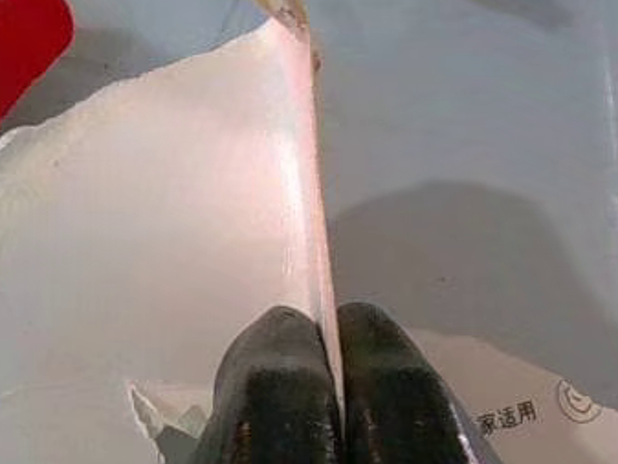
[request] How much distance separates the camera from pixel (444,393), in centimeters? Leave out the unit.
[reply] 7.4
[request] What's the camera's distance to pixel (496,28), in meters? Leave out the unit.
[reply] 0.228
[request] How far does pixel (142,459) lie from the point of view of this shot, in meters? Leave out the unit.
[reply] 0.105
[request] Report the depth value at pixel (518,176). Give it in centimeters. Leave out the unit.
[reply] 18.6
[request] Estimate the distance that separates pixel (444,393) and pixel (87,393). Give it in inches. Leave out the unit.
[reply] 2.3
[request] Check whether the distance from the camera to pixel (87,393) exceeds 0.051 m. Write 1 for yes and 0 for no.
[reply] 1
